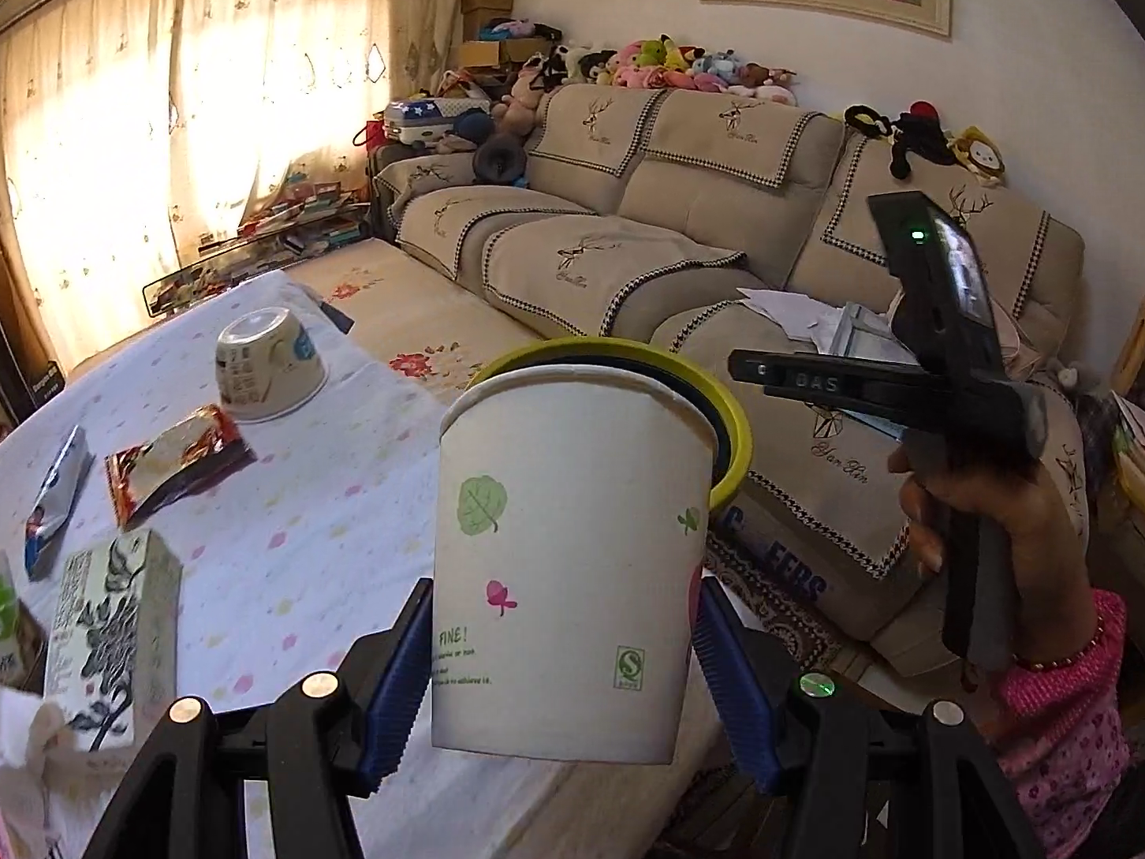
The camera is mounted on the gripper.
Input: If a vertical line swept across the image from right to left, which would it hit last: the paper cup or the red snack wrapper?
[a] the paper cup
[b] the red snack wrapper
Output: b
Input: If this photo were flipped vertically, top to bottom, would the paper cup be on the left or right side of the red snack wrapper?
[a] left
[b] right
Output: b
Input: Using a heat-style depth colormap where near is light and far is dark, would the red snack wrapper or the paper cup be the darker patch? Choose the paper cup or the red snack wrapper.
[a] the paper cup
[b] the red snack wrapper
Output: b
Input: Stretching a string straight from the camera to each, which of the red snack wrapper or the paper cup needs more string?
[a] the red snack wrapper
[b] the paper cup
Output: a
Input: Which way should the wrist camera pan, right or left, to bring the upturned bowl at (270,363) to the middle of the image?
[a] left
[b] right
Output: a
